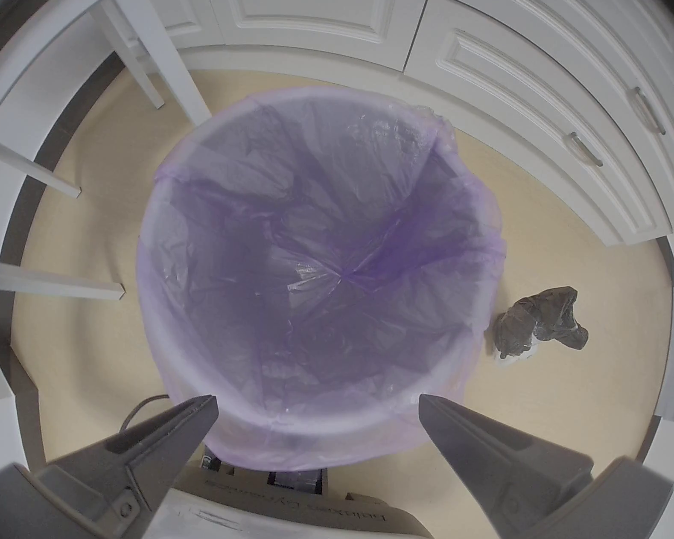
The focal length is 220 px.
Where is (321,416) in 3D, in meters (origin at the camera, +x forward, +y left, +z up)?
(0.101, 0.007, -0.077)

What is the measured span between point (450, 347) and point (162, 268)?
0.18m

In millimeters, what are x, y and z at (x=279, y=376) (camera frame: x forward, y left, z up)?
(131, 37, -70)

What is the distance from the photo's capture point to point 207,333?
0.12 meters

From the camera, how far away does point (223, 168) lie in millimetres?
145

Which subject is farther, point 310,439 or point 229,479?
point 229,479

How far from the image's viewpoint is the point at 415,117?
5.33 inches

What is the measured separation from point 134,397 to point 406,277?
529 millimetres

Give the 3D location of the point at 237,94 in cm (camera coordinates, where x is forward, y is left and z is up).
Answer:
(41.9, 22.3, 42.1)

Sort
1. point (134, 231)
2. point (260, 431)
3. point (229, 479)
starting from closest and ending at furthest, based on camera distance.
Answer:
point (260, 431)
point (229, 479)
point (134, 231)

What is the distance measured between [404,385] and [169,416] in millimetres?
111

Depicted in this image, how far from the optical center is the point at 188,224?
0.450 ft

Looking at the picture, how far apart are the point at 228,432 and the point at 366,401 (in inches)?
3.12

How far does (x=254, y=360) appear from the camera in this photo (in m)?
0.14

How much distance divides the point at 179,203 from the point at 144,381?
15.90 inches

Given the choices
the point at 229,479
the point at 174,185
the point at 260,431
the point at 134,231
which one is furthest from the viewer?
the point at 134,231

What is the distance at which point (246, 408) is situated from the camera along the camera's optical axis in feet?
0.32

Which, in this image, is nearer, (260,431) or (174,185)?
(260,431)

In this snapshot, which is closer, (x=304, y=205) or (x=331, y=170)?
(x=331, y=170)

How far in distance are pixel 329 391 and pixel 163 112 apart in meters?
0.70

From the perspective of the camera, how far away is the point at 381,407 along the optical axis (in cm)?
10.3

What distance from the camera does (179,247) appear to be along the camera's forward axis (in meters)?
0.13

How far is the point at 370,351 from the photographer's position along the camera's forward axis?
0.15 m
